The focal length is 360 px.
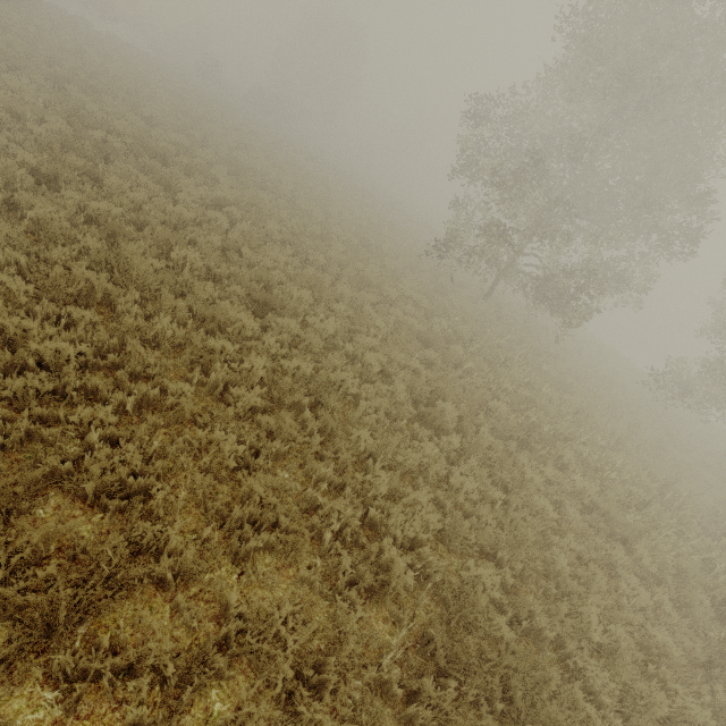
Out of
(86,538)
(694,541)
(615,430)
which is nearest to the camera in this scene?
(86,538)

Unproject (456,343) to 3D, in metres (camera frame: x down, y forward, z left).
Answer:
(-0.68, 12.38, -3.19)

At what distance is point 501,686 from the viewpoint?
3.97 m

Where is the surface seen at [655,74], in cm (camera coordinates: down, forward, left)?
(-1031, 1296, -1043)

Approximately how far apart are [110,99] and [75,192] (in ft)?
33.6

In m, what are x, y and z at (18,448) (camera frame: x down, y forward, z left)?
(0.88, 3.75, 3.55)

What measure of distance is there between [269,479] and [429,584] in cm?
241

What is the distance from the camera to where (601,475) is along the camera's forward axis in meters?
9.16

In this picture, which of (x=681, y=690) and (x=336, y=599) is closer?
(x=336, y=599)

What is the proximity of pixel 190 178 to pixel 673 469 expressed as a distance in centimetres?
2012

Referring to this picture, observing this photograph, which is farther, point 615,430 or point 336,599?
point 615,430

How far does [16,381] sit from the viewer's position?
3.91 meters

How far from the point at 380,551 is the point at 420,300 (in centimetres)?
1057

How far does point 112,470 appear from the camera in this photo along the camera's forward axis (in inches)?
157

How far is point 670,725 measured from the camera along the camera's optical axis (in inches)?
198

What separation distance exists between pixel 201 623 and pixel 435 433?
5386mm

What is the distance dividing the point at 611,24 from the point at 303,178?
1637 centimetres

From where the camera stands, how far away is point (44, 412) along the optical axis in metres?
4.12

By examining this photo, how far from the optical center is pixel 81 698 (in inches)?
105

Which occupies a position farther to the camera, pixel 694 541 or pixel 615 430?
pixel 615 430

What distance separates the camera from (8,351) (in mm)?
4660

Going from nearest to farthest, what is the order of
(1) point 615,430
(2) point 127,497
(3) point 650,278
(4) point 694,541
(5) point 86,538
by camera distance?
(5) point 86,538
(2) point 127,497
(4) point 694,541
(1) point 615,430
(3) point 650,278

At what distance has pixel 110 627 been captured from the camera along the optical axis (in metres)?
3.11
